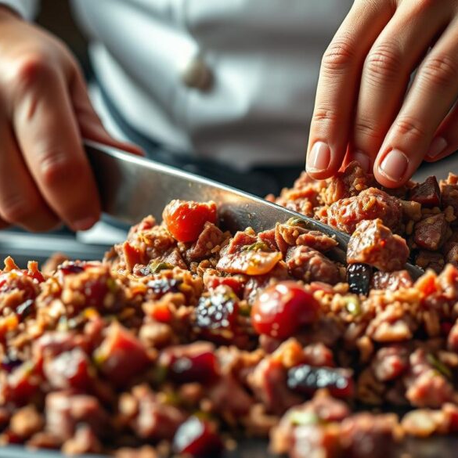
Estimate the distance between the camera and the chef knife at (168,183).
About 63.8 centimetres.
